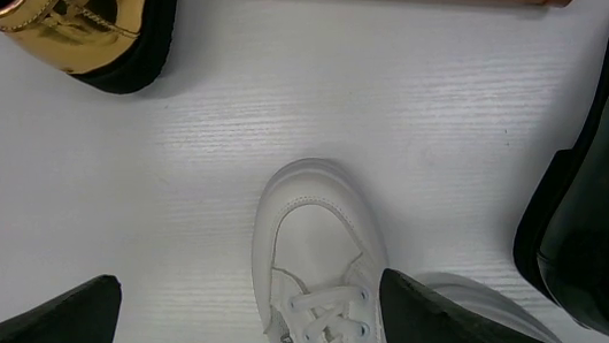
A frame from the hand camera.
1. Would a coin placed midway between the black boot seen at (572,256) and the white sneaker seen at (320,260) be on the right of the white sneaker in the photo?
Yes
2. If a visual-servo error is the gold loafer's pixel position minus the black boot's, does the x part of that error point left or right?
Left
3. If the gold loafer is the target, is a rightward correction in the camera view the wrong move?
Yes
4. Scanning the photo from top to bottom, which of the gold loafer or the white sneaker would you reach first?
The gold loafer
